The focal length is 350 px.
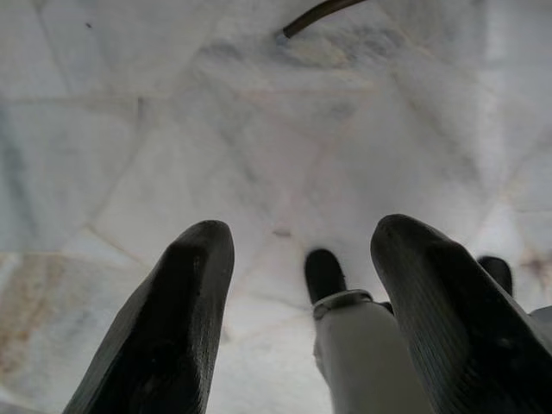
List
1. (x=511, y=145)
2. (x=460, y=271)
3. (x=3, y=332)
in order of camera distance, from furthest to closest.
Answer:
(x=3, y=332) > (x=511, y=145) > (x=460, y=271)

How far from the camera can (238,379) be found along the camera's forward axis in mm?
666

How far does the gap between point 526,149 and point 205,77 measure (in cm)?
61.7

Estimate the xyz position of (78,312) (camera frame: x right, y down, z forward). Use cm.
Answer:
(-40.2, 21.5, 69.7)

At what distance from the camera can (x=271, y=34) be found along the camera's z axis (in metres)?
0.677

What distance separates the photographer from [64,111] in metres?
0.768

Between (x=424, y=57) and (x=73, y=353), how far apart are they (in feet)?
2.938

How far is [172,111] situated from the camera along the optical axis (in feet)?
2.265

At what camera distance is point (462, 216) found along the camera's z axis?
641 mm

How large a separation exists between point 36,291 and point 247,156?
512 millimetres

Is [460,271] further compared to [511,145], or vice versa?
[511,145]

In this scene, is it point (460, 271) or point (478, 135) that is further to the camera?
point (478, 135)

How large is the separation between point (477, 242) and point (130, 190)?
668 millimetres

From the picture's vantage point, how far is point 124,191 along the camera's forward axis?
0.696 metres

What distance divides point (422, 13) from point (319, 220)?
1.431 ft

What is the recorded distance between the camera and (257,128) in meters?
0.673

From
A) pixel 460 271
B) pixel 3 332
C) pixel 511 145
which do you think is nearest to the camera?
pixel 460 271

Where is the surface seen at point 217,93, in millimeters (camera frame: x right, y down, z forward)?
(-120, -218, 682)

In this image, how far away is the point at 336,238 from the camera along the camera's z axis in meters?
0.655

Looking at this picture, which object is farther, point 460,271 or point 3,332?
point 3,332

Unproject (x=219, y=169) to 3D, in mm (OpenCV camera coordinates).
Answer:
(-115, -69, 677)

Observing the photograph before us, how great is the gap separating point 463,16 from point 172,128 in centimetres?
59.1

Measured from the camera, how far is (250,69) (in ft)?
2.225
